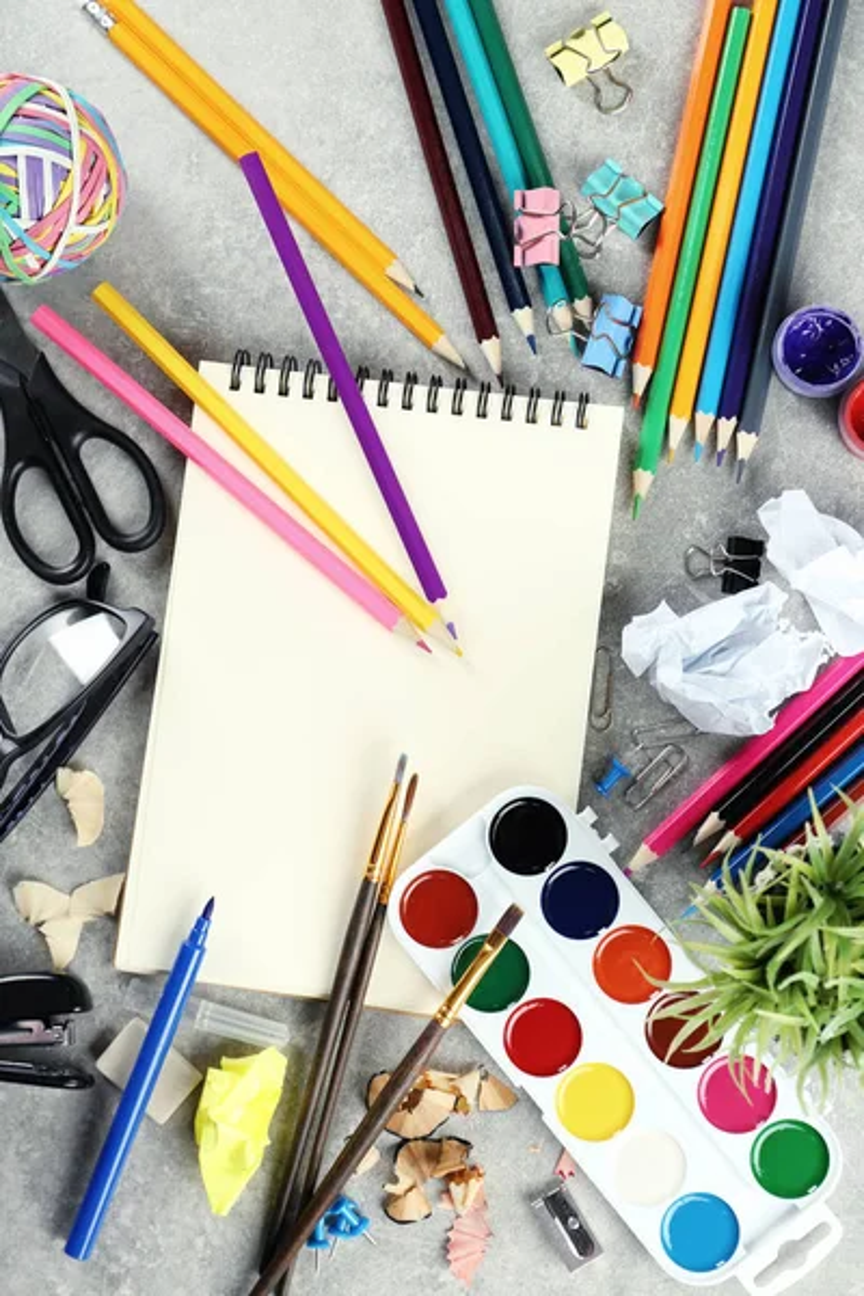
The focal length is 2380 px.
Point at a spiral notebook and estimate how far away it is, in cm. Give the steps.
Location: (357, 685)
Opposite edges: (150, 970), (532, 394)
Apparent span = sqrt((532 - 150)^2 + (970 - 394)^2) = 691 px
Real span: about 23.6 cm
Depth = focal length * real span / apparent span = 2380 * 23.6 / 691 = 81.3 cm
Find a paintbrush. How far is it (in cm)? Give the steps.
Location: (348, 1020)
Opposite edges: (279, 1288), (413, 778)
Apparent span = sqrt((413 - 279)^2 + (1288 - 778)^2) = 527 px
Real span: about 17.7 cm
Depth = focal length * real span / apparent span = 2380 * 17.7 / 527 = 79.9 cm
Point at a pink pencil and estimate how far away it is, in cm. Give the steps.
Location: (223, 471)
Opposite edges: (37, 312), (426, 649)
Apparent span = sqrt((426 - 37)^2 + (649 - 312)^2) = 515 px
Real span: about 17.4 cm
Depth = focal length * real span / apparent span = 2380 * 17.4 / 515 = 80.4 cm
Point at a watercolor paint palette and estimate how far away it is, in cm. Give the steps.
Location: (618, 1046)
Opposite edges: (459, 830), (795, 1279)
Apparent span = sqrt((795 - 459)^2 + (1279 - 830)^2) = 561 px
Real span: about 18.8 cm
Depth = focal length * real span / apparent span = 2380 * 18.8 / 561 = 79.8 cm
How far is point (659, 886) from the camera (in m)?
0.82
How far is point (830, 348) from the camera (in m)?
0.82
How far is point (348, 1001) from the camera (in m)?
0.80
